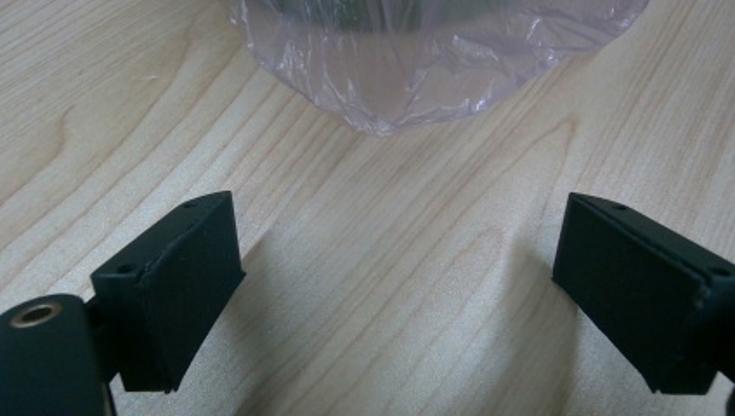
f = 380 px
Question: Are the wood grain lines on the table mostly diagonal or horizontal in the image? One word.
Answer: Diagonal

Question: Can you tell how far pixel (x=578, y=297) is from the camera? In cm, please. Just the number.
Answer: 8.7

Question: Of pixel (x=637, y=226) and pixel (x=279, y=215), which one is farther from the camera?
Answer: pixel (x=279, y=215)

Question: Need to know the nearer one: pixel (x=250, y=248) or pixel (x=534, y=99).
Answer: pixel (x=250, y=248)

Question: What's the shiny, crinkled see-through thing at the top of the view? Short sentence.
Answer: It's thin clear plastic, like a plastic bag.

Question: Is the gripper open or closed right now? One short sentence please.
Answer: The gripper is open.

